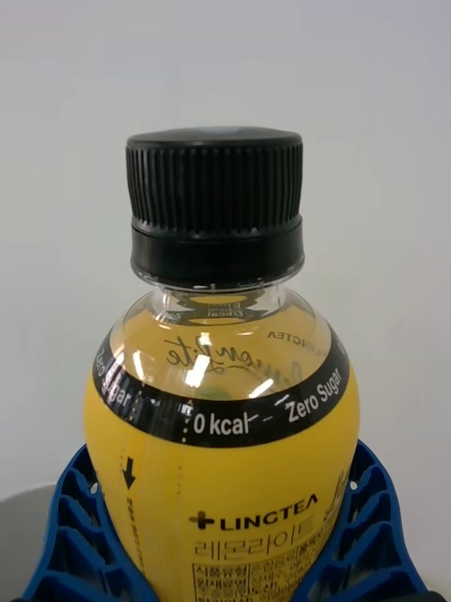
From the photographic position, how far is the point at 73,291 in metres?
0.300

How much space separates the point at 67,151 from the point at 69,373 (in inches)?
7.22

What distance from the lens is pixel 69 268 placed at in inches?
11.67

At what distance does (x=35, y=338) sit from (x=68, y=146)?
0.165 m

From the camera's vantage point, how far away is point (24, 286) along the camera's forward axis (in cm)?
31.6

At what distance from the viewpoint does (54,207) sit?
11.32 inches

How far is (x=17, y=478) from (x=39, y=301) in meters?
0.201

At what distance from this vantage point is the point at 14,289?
0.322 m

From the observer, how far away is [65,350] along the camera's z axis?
0.317 m

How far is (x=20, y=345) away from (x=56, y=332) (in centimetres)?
4.7

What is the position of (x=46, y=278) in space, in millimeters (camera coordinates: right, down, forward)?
(-148, -19, 306)

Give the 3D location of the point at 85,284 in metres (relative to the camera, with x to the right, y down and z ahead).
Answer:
(-0.111, -0.014, 0.296)

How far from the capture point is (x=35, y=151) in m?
0.283

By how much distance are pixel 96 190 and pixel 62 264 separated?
2.64 inches

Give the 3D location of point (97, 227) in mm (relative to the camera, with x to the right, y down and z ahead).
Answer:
(-98, -58, 284)

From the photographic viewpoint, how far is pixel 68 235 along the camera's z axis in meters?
0.290

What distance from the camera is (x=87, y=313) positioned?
302mm
